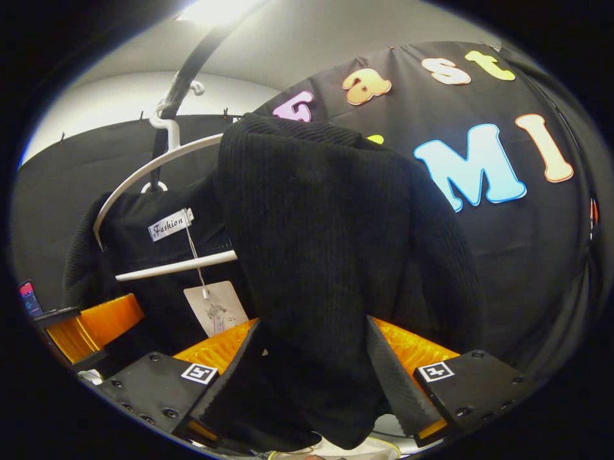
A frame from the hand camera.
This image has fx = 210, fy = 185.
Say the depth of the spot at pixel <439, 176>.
53.8 centimeters from the camera.
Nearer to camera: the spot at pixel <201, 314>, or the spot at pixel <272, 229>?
The spot at pixel <272, 229>.
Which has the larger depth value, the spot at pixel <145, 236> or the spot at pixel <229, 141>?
The spot at pixel <145, 236> is deeper.
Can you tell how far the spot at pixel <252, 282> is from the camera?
11.3 centimeters, roughly.
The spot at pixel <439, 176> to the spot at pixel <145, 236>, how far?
Around 72.5 centimeters.
